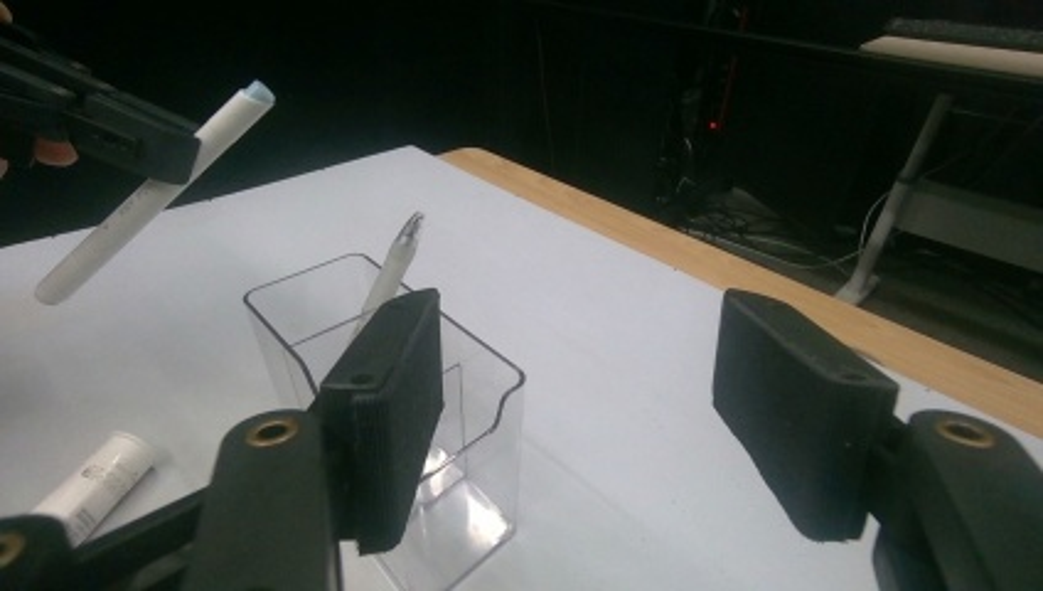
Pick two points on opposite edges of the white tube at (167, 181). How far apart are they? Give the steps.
Actual span ≈ 14.2 cm
Endpoints: (43, 301), (264, 90)
Span in pixels = sqrt((264 - 43)^2 + (301 - 90)^2) = 306 px
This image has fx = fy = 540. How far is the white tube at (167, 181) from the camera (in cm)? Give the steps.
Depth = focal length * actual span / span in pixels = 540 * 14.2 / 306 = 25.1 cm
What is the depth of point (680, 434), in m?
0.315
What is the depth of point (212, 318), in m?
0.387
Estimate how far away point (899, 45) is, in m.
1.023
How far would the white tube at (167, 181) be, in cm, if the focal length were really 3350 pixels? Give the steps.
Depth = focal length * actual span / span in pixels = 3350 * 14.2 / 306 = 155.5 cm
